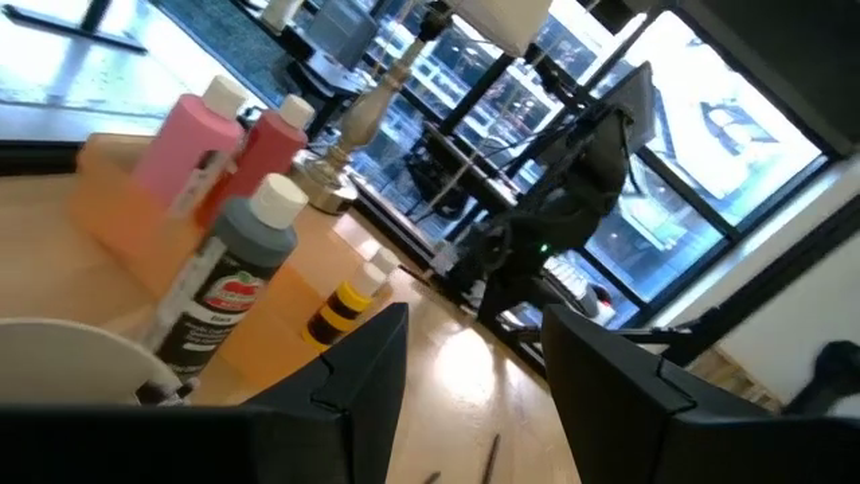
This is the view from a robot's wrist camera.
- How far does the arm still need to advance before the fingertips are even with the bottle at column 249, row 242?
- About 140 mm, forward only.
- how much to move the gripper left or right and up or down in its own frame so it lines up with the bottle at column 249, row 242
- Shift 118 mm to the left and 28 mm down.
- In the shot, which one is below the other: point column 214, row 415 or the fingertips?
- In the shot, point column 214, row 415 is below the fingertips.
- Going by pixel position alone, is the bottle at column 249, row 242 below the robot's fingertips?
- No.
